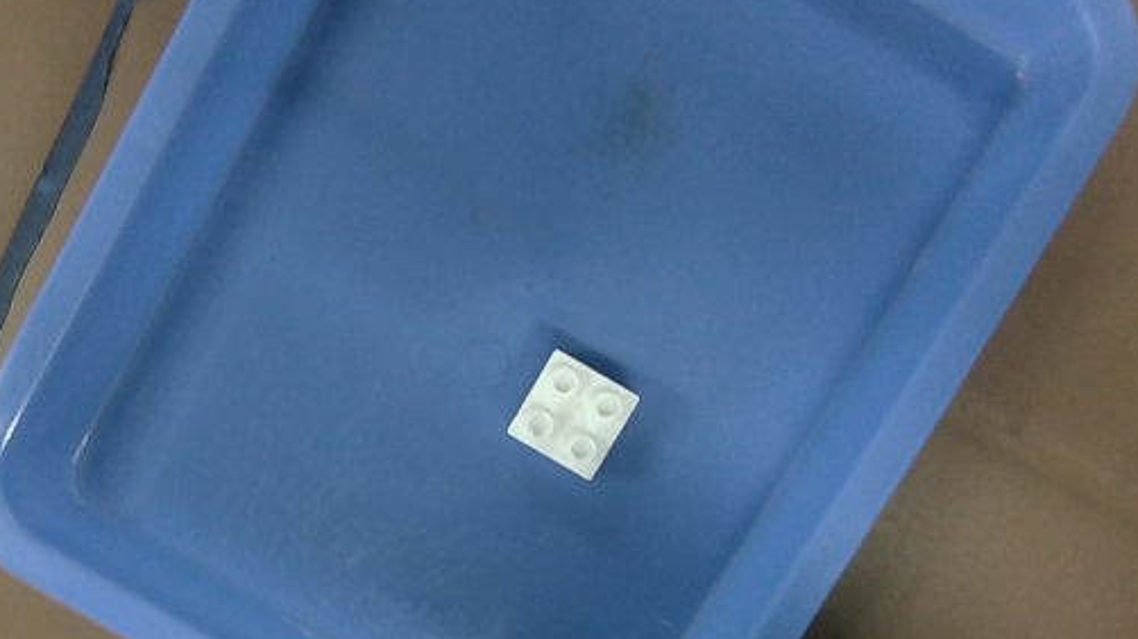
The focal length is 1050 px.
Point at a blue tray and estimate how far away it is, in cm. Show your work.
Position in the image: (753, 164)
Edges: (171, 46), (907, 466)
Span in pixels = √((907 − 171)² + (466 − 46)²) = 847 px
Actual span ≈ 26.3 cm
Distance = focal length × actual span ÷ span in pixels = 1050 × 26.3 ÷ 847 = 32.6 cm
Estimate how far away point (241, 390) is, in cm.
36.6
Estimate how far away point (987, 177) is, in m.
0.343
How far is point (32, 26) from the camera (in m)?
0.358
